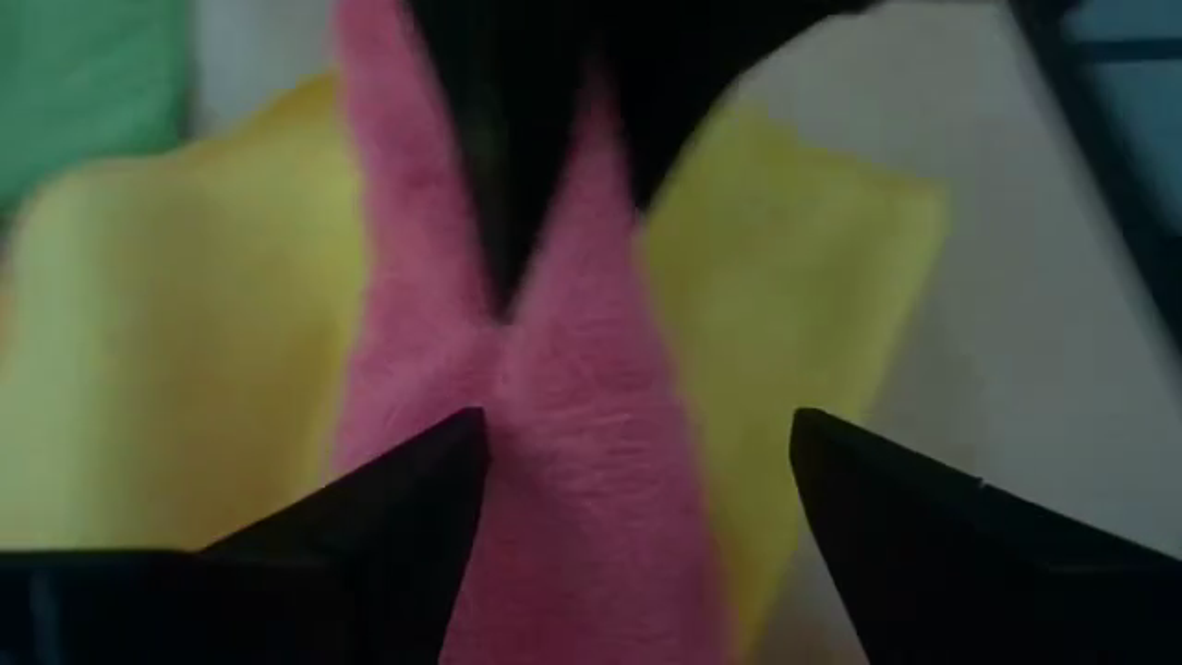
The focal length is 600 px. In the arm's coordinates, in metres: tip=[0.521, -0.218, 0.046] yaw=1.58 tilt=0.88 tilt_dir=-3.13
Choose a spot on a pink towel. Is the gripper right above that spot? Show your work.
Pink towel: pixel (588, 592)
Spot straight below the gripper: (651, 442)
Offset right in the picture ~ -0.011 m
Offset up in the picture ~ -0.023 m
Picture right, in the arm's axes = (cos(yaw), sin(yaw)) = (cos(1.58), sin(1.58)) = (-0.009, 1.000)
Picture up, in the arm's axes = (-sin(yaw), cos(yaw)) = (-1.000, -0.009)
Move = offset right * picture right + offset up * picture up = -0.011 * (-0.009, 1.000) + (-0.023) * (-1.000, -0.009) = (0.023, -0.011) m
Goal = tip + move = (0.521, -0.218) + (0.023, -0.011) = (0.544, -0.229) m
Distance to move = sqrt(0.023**2 + (-0.011)**2) = 0.025 m
Lined up (within 0.02 m)? 0.025 >= 0.02, so no
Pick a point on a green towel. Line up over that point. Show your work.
Green towel: pixel (93, 52)
Spot straight below the gripper: (651, 442)
Offset right in the picture ~ -0.184 m
Offset up in the picture ~ 0.151 m
Picture right, in the arm's axes = (cos(yaw), sin(yaw)) = (cos(1.58), sin(1.58)) = (-0.009, 1.000)
Picture up, in the arm's axes = (-sin(yaw), cos(yaw)) = (-1.000, -0.009)
Move = offset right * picture right + offset up * picture up = -0.184 * (-0.009, 1.000) + 0.151 * (-1.000, -0.009) = (-0.149, -0.185) m
Goal = tip + move = (0.521, -0.218) + (-0.149, -0.185) = (0.372, -0.403) m
Distance to move = sqrt((-0.149)**2 + (-0.185)**2) = 0.238 m
Lined up already (within 0.02 m)? 0.238 >= 0.02, so no
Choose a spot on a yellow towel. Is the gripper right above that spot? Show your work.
Yellow towel: pixel (789, 242)
Spot straight below the gripper: (651, 442)
Offset right in the picture ~ 0.046 m
Offset up in the picture ~ 0.072 m
Picture right, in the arm's axes = (cos(yaw), sin(yaw)) = (cos(1.58), sin(1.58)) = (-0.009, 1.000)
Picture up, in the arm's axes = (-sin(yaw), cos(yaw)) = (-1.000, -0.009)
Move = offset right * picture right + offset up * picture up = 0.046 * (-0.009, 1.000) + 0.072 * (-1.000, -0.009) = (-0.072, 0.045) m
Goal = tip + move = (0.521, -0.218) + (-0.072, 0.045) = (0.449, -0.173) m
Distance to move = sqrt((-0.072)**2 + 0.045**2) = 0.085 m
Lined up (within 0.02 m)? 0.085 >= 0.02, so no
